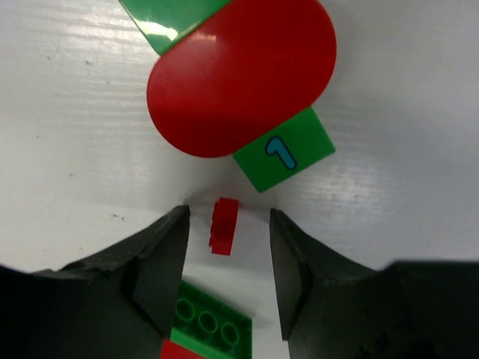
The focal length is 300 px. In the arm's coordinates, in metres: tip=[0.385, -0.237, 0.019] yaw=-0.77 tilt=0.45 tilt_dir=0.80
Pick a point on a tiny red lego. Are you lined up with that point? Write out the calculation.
Tiny red lego: at (224, 224)
Going straight down, the gripper lands at: (227, 215)
Gap right in the image ~ -0.001 m
Gap up in the image ~ 0.000 m
Image right, in the arm's axes = (cos(yaw), sin(yaw)) = (cos(-0.77), sin(-0.77)) = (0.718, -0.696)
Image up, in the arm's axes = (-sin(yaw), cos(yaw)) = (0.696, 0.718)
Move = gap right * image right + gap up * image up = -0.001 * (0.718, -0.696) + 0.000 * (0.696, 0.718) = (-0.001, 0.001) m
Target = tip + move = (0.385, -0.237) + (-0.001, 0.001) = (0.384, -0.236) m
Length of the move = sqrt((-0.001)**2 + 0.001**2) = 0.001 m
Lined up (within 0.02 m)? 0.001 < 0.02, so yes
